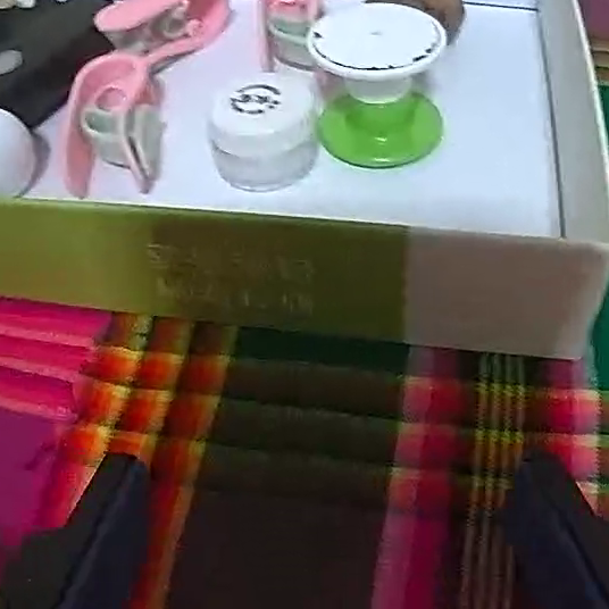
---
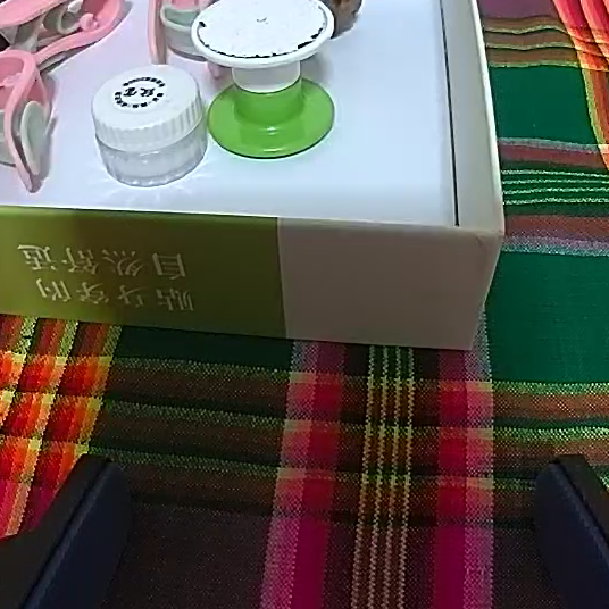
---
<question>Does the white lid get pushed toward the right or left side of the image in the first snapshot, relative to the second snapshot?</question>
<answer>right</answer>
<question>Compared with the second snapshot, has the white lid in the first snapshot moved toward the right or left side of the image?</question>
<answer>right</answer>
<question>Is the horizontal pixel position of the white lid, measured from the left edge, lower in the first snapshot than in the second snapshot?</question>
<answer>no</answer>
